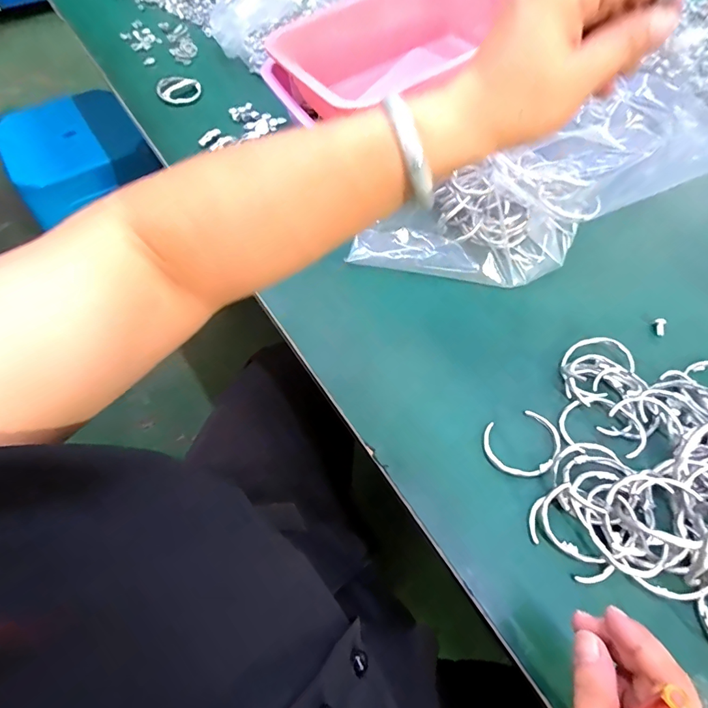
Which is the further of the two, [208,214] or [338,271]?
[338,271]

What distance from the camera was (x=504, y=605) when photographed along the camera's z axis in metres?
0.321

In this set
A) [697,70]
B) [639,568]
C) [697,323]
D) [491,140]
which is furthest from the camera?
[697,70]

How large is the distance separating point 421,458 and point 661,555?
0.633 feet

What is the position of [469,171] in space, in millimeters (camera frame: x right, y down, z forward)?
(130, -205, 471)

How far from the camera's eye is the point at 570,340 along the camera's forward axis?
16.82 inches

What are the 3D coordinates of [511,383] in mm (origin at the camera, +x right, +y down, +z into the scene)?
(152, 28, 406)

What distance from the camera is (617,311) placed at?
443 mm

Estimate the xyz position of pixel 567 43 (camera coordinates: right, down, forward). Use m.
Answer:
(0.099, -0.144, 0.191)

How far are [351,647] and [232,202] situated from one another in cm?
24.6

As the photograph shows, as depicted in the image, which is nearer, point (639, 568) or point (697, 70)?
point (639, 568)

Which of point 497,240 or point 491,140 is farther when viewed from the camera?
point 497,240

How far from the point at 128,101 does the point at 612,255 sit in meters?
0.740

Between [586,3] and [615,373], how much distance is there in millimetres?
309

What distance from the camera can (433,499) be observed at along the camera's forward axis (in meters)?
0.356

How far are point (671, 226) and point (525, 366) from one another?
288 mm

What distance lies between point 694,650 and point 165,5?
1.116m

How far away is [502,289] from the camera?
45.6cm

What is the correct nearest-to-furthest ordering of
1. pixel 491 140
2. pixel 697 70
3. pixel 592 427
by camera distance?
pixel 491 140, pixel 592 427, pixel 697 70

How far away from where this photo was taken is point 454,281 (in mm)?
461

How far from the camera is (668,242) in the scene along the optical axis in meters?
0.489

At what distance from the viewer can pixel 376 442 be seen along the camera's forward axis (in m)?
0.379

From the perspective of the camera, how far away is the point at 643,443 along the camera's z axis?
36.3 cm
